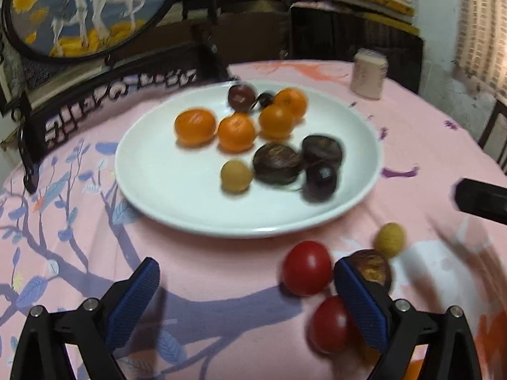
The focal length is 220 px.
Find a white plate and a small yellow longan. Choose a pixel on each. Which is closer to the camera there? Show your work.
White plate: at (170, 183), depth ≈ 18.7 cm
Small yellow longan: at (236, 176), depth ≈ 16.2 cm
Compare the depths: 16.2 < 18.7
Closer: small yellow longan
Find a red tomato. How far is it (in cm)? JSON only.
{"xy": [306, 269], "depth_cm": 10.9}
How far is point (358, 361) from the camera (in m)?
0.089
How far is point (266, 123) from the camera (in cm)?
21.2
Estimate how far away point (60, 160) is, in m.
0.242
